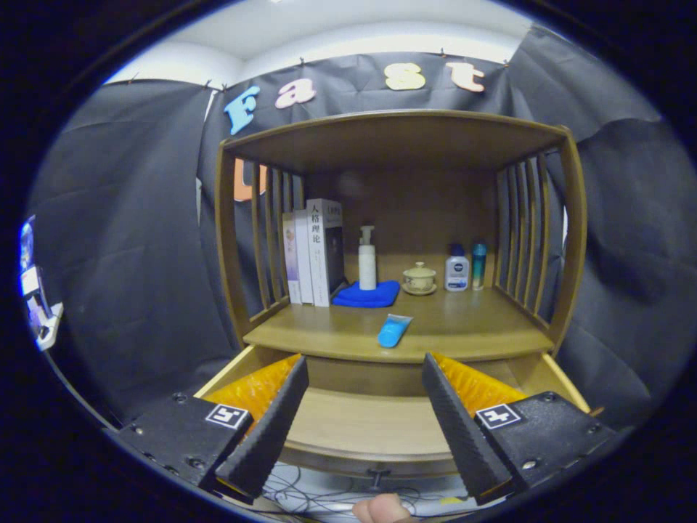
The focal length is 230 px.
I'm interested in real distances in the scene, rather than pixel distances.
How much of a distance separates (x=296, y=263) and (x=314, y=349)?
0.250 m

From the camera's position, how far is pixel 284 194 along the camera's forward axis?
1.724 feet

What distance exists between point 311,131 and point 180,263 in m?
0.938

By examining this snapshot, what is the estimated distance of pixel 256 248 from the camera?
1.398 feet

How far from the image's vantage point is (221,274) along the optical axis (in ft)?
1.093

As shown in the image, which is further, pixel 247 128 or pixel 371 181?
pixel 247 128

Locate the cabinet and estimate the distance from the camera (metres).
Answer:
(399, 138), 0.343 metres

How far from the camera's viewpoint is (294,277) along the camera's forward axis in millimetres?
536

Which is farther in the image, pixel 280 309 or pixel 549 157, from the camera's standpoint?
pixel 549 157

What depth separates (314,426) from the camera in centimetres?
27.5

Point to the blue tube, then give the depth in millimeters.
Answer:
[394,330], 337 millimeters

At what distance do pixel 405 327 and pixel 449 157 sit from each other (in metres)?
0.414

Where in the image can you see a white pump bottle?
[367, 258]

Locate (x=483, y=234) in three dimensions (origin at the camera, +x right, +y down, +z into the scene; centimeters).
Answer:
(36.1, -8.6, 55.0)

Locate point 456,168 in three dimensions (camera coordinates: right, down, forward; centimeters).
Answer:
(26.9, -27.7, 50.6)

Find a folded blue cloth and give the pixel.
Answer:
(367, 295)

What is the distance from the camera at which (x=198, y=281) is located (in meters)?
0.962

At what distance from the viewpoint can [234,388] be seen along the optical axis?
0.092 meters

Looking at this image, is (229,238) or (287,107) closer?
(229,238)

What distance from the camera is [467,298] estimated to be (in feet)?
1.642

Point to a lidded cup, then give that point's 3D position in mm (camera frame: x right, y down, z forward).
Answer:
(420, 277), at (169, 44, 536)

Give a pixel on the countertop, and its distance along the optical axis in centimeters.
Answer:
(480, 330), 33.8 centimeters

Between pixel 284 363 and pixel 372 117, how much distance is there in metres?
0.337
